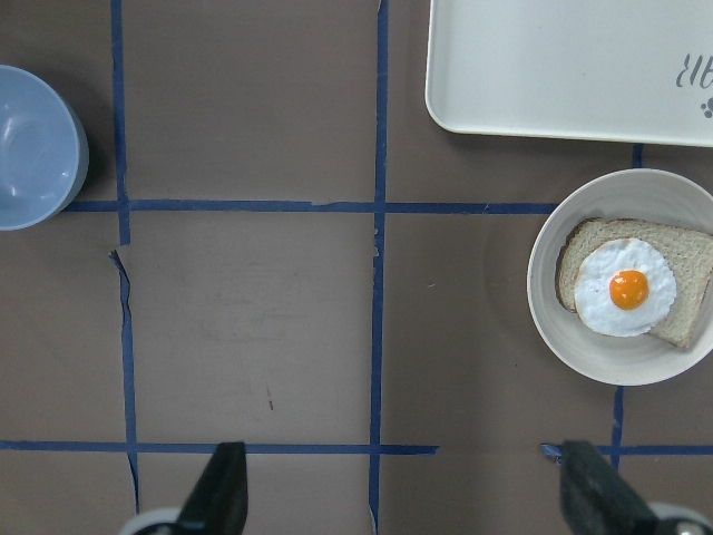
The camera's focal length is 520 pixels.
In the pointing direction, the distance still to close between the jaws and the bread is 319 millimeters.
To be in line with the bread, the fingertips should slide 289 millimeters right.
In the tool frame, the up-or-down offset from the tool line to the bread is 41 millimeters up.
